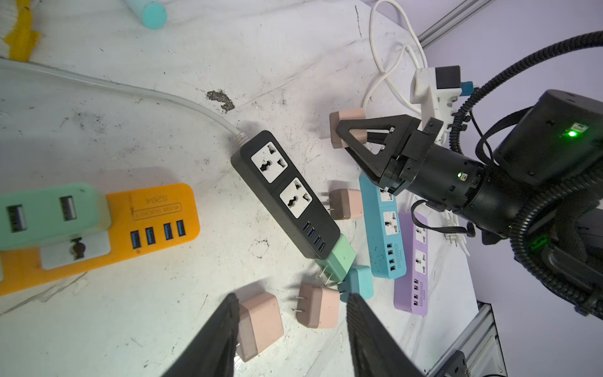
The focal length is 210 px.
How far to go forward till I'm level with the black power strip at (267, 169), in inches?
Still 6.3 inches.
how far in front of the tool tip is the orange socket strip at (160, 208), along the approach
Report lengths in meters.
0.089 meters along the approach axis.
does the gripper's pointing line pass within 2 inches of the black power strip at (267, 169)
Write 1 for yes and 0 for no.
1
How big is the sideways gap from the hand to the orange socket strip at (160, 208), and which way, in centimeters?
11.1 centimeters left, roughly.
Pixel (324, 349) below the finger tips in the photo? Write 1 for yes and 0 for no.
1.
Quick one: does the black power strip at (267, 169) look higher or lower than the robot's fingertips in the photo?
The black power strip at (267, 169) is higher in the photo.
